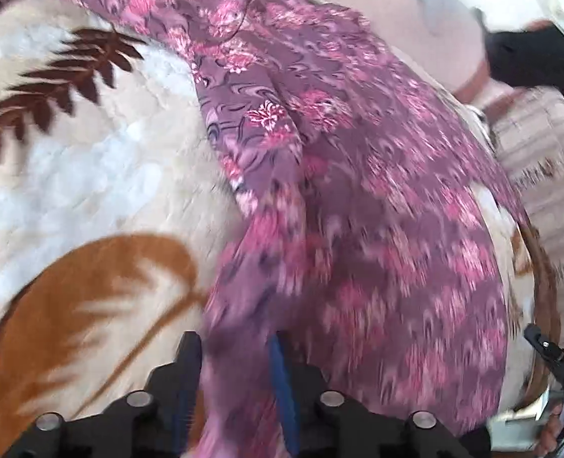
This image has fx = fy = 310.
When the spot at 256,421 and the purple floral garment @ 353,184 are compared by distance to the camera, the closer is the spot at 256,421.
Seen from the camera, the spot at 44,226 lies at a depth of 11.1 centimeters.
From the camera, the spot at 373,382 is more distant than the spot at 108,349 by 7.1 centimeters.
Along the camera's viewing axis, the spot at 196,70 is 18.8 centimeters out.
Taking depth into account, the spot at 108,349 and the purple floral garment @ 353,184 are 20.1 centimeters apart.
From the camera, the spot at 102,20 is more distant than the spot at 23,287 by 7.3 centimeters.
